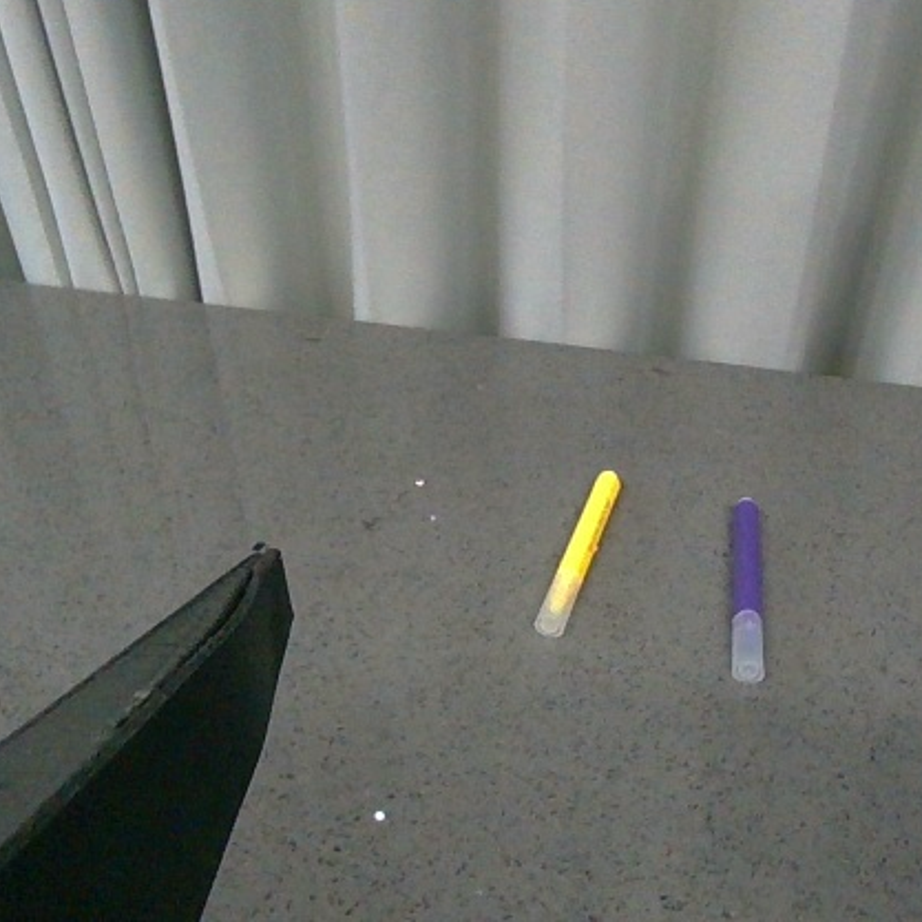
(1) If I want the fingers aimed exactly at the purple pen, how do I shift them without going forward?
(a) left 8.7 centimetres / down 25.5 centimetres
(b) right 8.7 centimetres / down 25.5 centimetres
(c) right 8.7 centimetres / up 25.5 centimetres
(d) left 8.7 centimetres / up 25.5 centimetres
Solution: b
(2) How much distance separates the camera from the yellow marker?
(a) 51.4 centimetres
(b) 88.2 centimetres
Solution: a
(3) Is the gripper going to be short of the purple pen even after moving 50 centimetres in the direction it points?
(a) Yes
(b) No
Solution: b
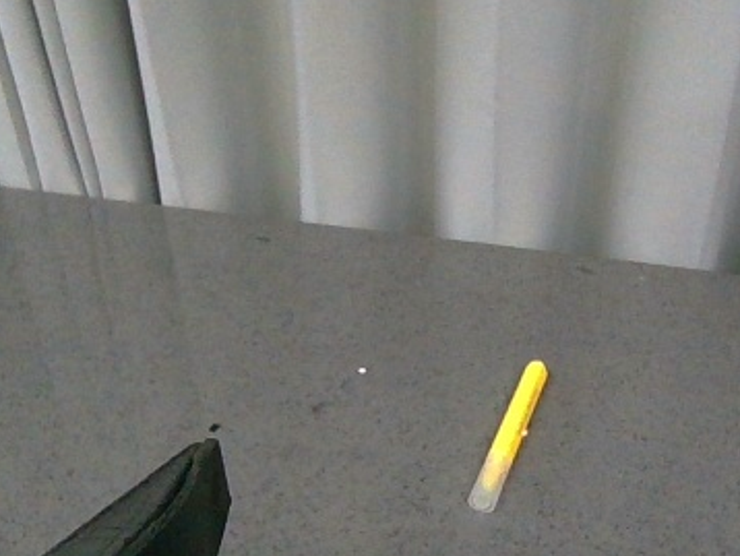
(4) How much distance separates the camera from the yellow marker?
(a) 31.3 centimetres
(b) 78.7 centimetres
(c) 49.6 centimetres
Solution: c
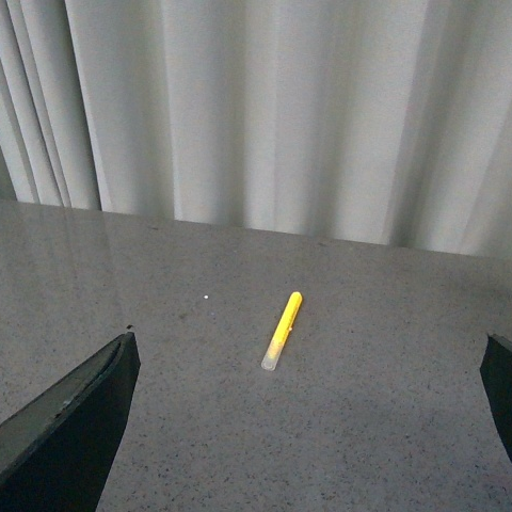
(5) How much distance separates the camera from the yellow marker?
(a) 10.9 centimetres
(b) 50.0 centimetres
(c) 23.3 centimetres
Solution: b
